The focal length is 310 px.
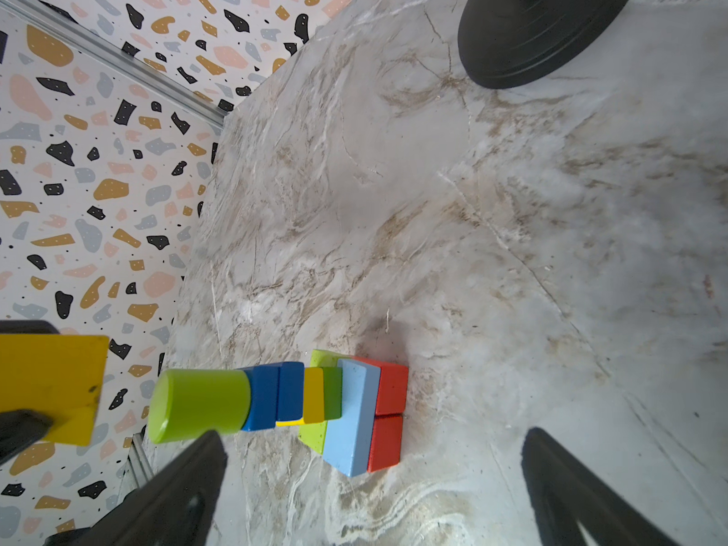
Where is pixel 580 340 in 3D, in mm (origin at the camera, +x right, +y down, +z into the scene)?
(110, 32, 151)

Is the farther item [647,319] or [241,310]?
[241,310]

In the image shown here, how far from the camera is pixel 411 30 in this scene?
308 millimetres

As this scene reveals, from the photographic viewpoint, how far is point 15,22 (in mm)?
571

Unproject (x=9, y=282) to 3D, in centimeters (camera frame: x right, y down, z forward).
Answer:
(-64.5, 1.6, 58.0)

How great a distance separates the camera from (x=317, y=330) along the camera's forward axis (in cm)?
30.8

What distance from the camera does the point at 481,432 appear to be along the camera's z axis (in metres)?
0.18

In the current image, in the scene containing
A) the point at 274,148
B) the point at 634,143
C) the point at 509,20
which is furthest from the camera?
the point at 274,148

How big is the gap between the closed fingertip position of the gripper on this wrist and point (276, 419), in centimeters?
9.1

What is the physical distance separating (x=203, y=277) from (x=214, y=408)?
513mm

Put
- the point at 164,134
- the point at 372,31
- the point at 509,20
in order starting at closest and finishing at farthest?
the point at 509,20
the point at 372,31
the point at 164,134

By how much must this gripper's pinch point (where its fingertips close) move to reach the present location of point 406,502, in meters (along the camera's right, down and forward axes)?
(0.026, 0.090, 0.105)

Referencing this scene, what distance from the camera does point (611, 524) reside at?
6.0cm

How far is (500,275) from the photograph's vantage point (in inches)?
7.40

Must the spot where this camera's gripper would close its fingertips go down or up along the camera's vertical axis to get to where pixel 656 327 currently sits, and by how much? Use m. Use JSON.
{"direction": "up", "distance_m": 0.027}

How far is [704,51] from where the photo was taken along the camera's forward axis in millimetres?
141

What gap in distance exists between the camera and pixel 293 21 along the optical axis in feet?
1.68

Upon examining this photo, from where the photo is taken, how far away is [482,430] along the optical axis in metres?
0.18

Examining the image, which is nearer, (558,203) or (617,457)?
(617,457)

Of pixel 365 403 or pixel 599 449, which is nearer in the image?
pixel 599 449

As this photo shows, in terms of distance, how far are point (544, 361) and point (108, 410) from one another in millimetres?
852

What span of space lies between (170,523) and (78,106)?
0.85 m

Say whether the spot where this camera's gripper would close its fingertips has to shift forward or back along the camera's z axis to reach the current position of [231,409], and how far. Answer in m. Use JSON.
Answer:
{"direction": "forward", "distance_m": 0.059}

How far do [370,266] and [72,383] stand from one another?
199mm

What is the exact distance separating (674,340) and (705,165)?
7.5 centimetres

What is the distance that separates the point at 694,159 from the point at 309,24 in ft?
1.84

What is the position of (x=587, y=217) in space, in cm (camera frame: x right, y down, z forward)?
(12.1, -2.8, 16.1)
